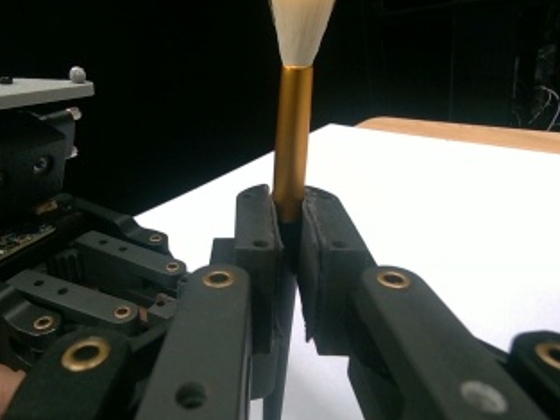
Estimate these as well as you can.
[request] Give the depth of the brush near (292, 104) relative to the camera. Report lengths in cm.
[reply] 9.4 cm
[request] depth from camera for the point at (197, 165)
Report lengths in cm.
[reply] 119.9 cm
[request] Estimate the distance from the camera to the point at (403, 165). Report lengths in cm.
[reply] 43.7 cm
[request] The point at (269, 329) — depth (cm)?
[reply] 8.4 cm
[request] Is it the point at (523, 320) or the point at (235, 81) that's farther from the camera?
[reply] the point at (235, 81)
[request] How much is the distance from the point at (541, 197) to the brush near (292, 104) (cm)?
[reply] 31.4 cm
